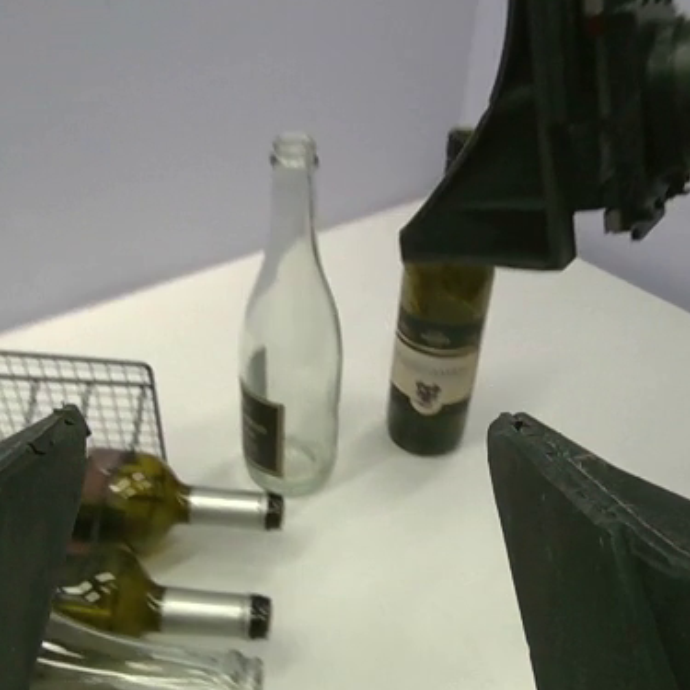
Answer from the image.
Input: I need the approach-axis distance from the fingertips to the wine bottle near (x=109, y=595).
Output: 8.6 cm
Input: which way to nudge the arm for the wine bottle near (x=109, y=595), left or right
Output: left
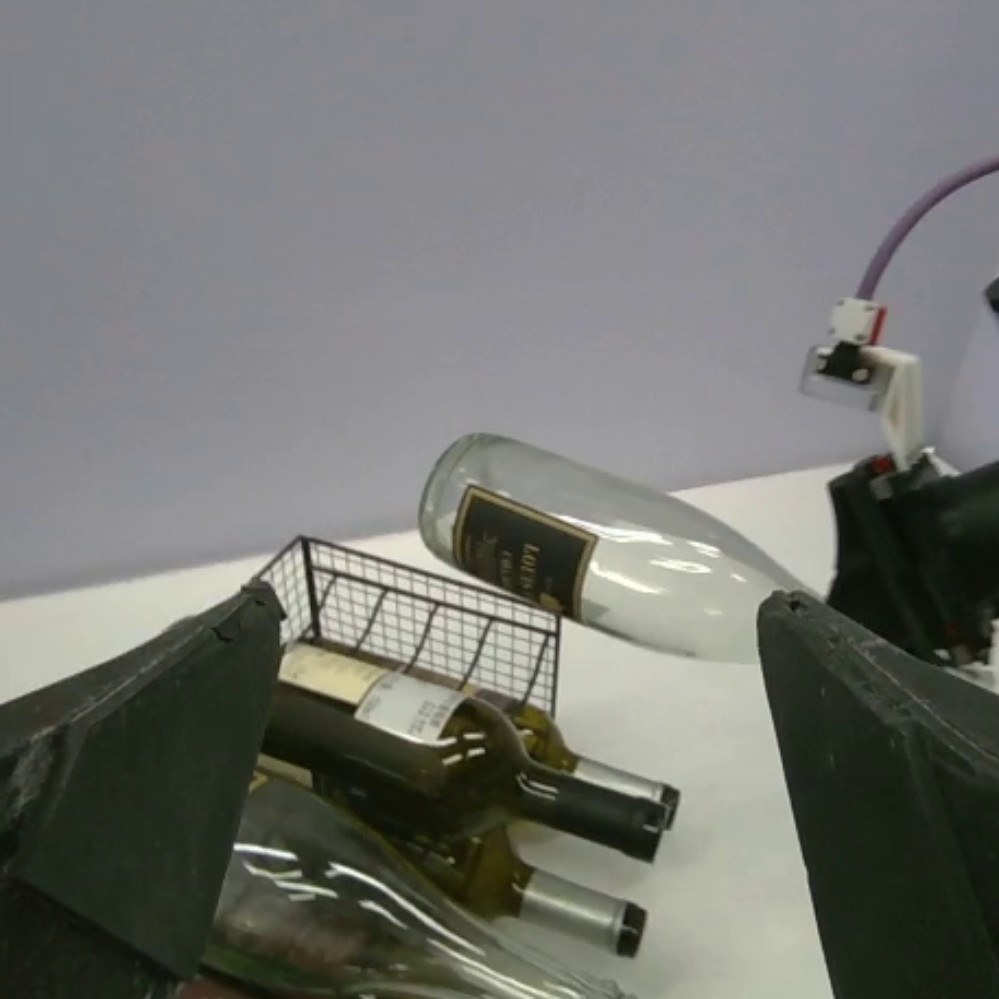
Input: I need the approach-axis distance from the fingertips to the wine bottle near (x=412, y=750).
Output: 9.5 cm
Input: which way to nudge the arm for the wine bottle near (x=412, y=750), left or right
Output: left
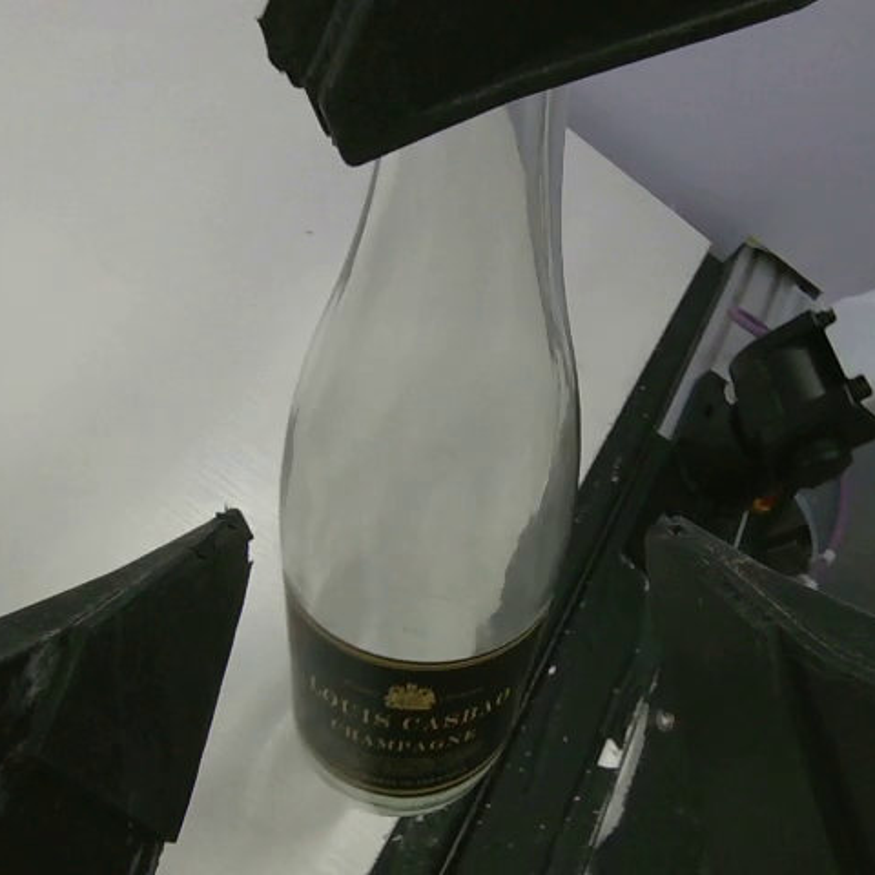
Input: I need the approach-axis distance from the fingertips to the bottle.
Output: 1.6 cm
